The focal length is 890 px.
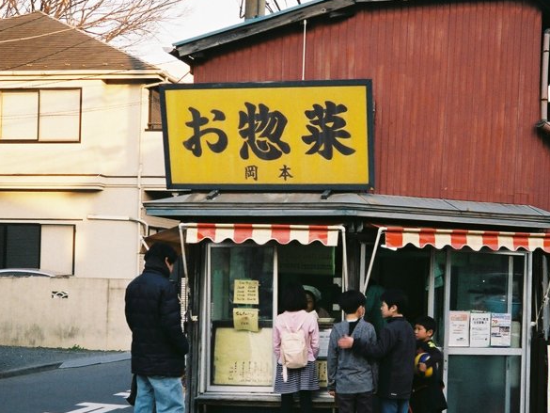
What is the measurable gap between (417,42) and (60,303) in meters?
15.0

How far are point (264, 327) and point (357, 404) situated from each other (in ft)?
5.09

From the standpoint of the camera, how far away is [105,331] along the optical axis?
2303cm

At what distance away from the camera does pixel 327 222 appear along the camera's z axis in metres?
9.87

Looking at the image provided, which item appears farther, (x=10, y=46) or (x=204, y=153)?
(x=10, y=46)

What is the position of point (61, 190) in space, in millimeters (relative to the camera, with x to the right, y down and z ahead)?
(-5944, -440, 25047)

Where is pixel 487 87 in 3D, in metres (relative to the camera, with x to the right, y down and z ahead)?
(2.59, -1.45, 10.87)

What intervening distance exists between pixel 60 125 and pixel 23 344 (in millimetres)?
6226

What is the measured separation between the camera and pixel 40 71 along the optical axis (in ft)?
82.8

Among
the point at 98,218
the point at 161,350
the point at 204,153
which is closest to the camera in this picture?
the point at 161,350

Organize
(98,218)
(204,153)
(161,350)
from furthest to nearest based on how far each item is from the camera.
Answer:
1. (98,218)
2. (204,153)
3. (161,350)

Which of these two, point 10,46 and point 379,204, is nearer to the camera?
point 379,204

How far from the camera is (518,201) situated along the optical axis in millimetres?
10884

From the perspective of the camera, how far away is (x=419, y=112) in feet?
35.2

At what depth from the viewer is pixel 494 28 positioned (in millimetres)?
10945

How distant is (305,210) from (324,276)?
113 centimetres

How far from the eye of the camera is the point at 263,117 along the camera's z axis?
10.3 m

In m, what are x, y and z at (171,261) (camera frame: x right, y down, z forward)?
(-1.07, 0.57, 9.26)

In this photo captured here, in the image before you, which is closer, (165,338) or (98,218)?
(165,338)

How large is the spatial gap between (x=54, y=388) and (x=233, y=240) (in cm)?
771

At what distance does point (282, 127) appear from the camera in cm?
1021

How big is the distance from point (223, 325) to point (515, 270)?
3.56 m

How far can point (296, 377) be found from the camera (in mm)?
9453
